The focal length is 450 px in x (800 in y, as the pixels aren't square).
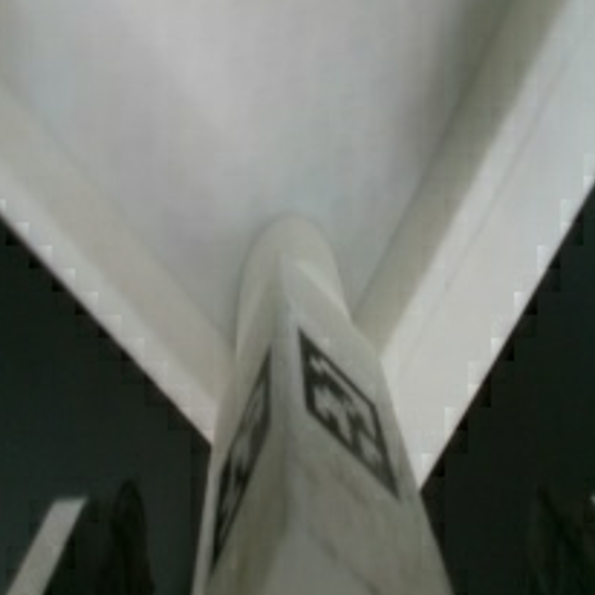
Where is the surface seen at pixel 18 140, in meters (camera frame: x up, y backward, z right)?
(0.023, -0.121, -0.072)

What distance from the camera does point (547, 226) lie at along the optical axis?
121 millimetres

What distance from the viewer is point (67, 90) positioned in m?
0.13

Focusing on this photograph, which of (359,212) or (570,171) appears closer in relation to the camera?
(570,171)

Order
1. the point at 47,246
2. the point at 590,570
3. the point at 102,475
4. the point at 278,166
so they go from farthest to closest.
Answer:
1. the point at 102,475
2. the point at 278,166
3. the point at 47,246
4. the point at 590,570

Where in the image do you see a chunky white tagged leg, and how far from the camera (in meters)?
(307, 431), 0.073 meters

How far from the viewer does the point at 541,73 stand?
11.4cm

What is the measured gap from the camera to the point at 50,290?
0.477ft

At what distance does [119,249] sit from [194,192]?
2.4cm

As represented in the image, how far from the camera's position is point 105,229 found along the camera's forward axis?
0.421ft

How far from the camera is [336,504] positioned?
66 millimetres

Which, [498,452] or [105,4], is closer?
[105,4]

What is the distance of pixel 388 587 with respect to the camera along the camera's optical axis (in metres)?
0.06

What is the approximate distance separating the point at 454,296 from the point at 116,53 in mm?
102

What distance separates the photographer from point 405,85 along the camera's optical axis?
13.8 centimetres

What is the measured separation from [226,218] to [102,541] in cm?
7.6

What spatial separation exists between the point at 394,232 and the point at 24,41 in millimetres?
112

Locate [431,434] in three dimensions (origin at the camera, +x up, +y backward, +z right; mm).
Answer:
(-23, -133, 39)
